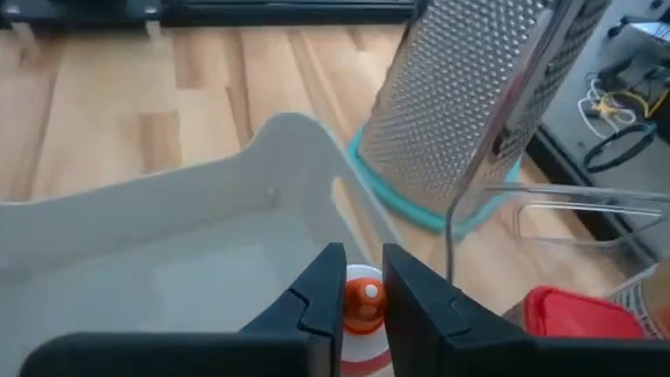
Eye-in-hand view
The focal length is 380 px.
Q: At what distance from the camera does the orange-capped vial at (364, 304) appear?
A: The orange-capped vial at (364, 304) sits about 3.7 inches away.
Q: Could you estimate how far point (584, 64) is from the camera?
A: 91.2 inches or so.
Q: Give me the depth of point (633, 368).
A: That's 1.4 inches.
Q: Compared with point (122, 162), is point (641, 58) closer to the camera? Reply YES or NO.
A: NO
Q: Between point (658, 299) and point (255, 22), which is further from where the shot was taken?
A: Farther: point (255, 22)
